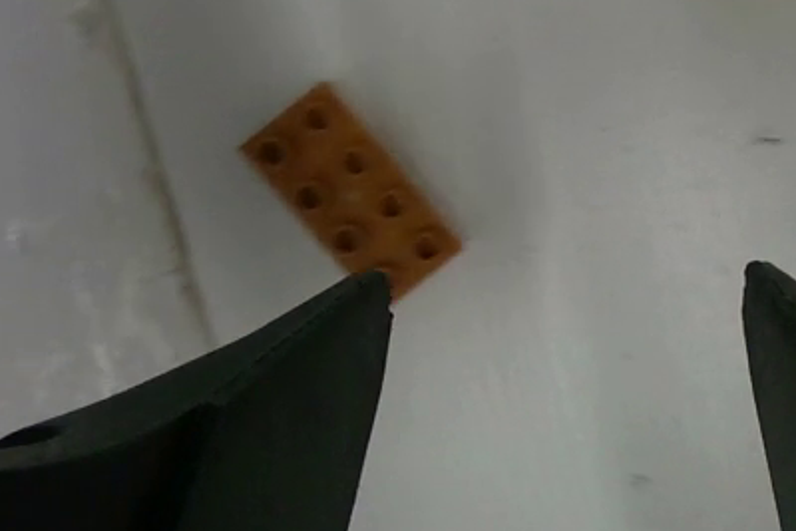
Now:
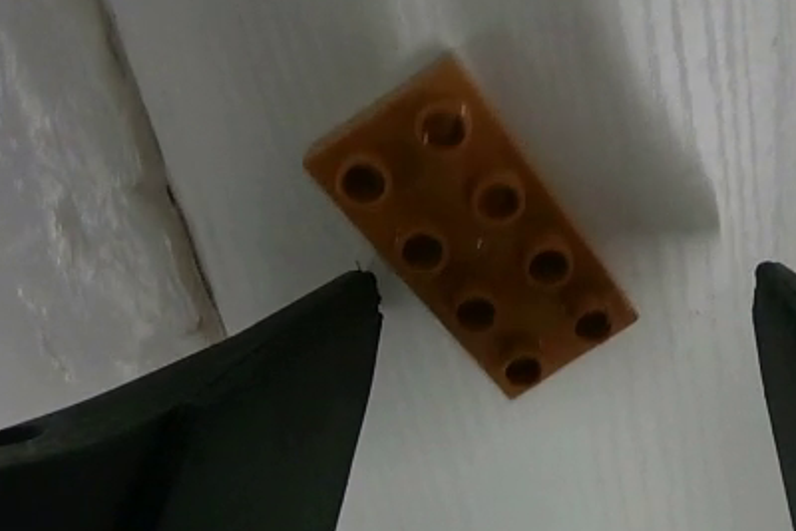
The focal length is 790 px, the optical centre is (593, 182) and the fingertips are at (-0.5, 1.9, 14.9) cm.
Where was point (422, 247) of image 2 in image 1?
[309, 195]
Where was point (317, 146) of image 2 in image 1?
[248, 137]
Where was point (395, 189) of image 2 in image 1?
[291, 159]
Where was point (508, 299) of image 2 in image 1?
[368, 231]
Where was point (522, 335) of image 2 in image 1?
[380, 258]
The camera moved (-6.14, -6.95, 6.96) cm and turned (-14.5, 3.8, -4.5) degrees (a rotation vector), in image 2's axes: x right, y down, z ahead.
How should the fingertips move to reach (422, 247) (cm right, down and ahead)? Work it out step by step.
Match in image 1: (309, 195)
Lens distortion: small
With the camera's turn undone = (309, 195) rotated by (14.5, -3.8, 4.5) degrees = (246, -37)
Shift in y = -37 − 247 = -284 px
Pixels from centre = -37 − 182 = -219 px
Depth = (focal length × move down − pixels from centre × move ahead) ÷ shift = (790 × (-6.95) − (-219) × 6.96) ÷ (-284) = (-5490.5 − (-1524.24)) ÷ (-284) = -3966.26 ÷ (-284) = 14.0 cm
Right of the camera = (x − centre x) × depth ÷ focal length = (422 − 593) × 14.0 ÷ 790 = -3.0 cm
Down from the camera = (y − centre y) × depth ÷ focal length = (247 − 182) × 14.0 ÷ 790 = 1.2 cm
From the fingertips = (right, down, depth) − fingertips = (-3.0, 1.2, 14.0) − (-0.5, 1.9, 14.9) = (-2.5, -0.7, -0.9) cm
If I closed now, would that point be between the fingertips? maybe
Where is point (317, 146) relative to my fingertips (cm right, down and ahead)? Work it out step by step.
Match in image 1: (248, 137)
Lens distortion: small
With the camera's turn undone = (248, 137) rotated by (14.5, -3.8, 4.5) degrees = (176, -108)
Shift in y = -108 − 146 = -254 px
Pixels from centre = -108 − 182 = -290 px
Depth = (focal length × move down − pixels from centre × move ahead) ÷ shift = (790 × (-6.95) − (-290) × 6.96) ÷ (-254) = (-5490.5 − (-2018.4)) ÷ (-254) = -3472.1 ÷ (-254) = 13.7 cm
Right of the camera = (x − centre x) × depth ÷ focal length = (317 − 593) × 13.7 ÷ 790 = -4.8 cm
Down from the camera = (y − centre y) × depth ÷ focal length = (146 − 182) × 13.7 ÷ 790 = -0.6 cm
From the fingertips = (right, down, depth) − fingertips = (-4.8, -0.6, 13.7) − (-0.5, 1.9, 14.9) = (-4.3, -2.5, -1.2) cm
If I closed now, would that point be between the fingertips? no
